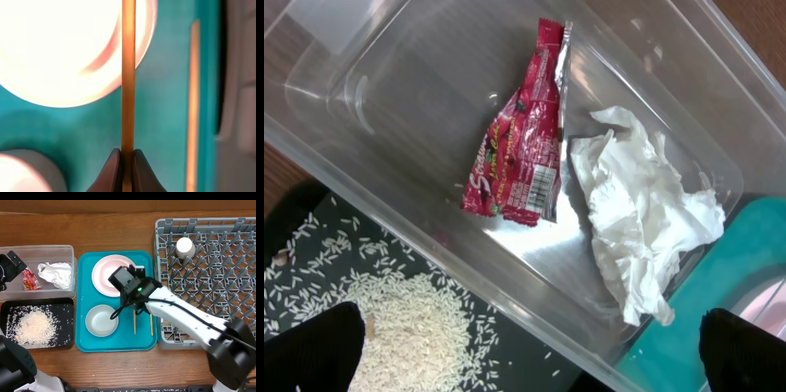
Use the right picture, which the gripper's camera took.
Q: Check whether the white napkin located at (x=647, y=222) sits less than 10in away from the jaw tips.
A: yes
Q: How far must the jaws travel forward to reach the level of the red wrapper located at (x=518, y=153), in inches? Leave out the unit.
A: 6.3
